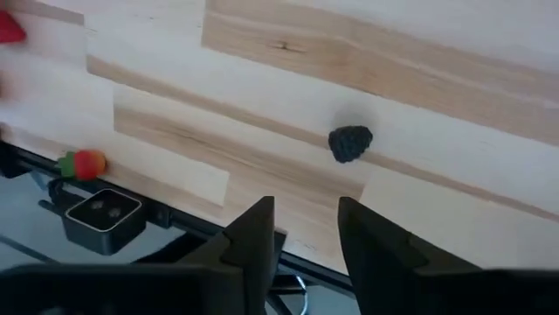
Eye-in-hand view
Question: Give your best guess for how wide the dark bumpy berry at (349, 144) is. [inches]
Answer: Looks like 1.1 in.

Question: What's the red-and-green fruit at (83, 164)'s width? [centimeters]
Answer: Close to 2.7 cm.

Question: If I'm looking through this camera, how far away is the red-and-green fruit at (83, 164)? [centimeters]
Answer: Approximately 24.7 cm.

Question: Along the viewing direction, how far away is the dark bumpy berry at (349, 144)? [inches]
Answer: The camera is 6.8 in from the dark bumpy berry at (349, 144).

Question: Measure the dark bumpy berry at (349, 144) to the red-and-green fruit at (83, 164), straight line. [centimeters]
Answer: That's roughly 22.8 cm.

